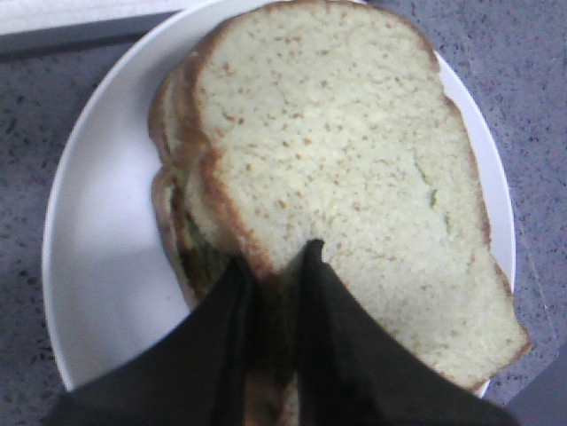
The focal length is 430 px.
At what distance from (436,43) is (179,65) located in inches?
5.48

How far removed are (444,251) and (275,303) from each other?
6.1 cm

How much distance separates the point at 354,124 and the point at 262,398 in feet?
0.26

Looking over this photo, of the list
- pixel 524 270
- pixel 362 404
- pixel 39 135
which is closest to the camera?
pixel 362 404

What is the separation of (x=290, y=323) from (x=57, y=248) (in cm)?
6.5

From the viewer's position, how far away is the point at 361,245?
12.8cm

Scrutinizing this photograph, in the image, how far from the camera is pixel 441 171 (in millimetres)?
144

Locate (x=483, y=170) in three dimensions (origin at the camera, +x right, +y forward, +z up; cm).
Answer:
(8.8, 19.3, 1.0)

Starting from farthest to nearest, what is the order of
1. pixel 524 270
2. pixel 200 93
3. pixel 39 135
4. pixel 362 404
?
1. pixel 524 270
2. pixel 39 135
3. pixel 200 93
4. pixel 362 404

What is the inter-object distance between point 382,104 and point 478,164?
81mm

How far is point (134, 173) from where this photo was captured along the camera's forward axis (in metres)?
0.14

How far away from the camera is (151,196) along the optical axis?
137mm

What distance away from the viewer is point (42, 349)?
0.13 m

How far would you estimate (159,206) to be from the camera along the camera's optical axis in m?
0.13

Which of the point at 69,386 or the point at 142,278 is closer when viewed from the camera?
the point at 69,386

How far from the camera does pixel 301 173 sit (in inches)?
4.68

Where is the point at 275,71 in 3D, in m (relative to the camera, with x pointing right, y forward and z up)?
(-0.003, 0.119, 0.033)

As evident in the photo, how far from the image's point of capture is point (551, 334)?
23.1 centimetres

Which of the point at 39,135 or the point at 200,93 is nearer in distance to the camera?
the point at 200,93

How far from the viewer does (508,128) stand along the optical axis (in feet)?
0.75

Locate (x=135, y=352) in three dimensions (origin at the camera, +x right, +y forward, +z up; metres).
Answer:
(-0.045, 0.132, -0.048)

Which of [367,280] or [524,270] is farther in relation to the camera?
[524,270]

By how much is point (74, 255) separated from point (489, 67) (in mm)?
210
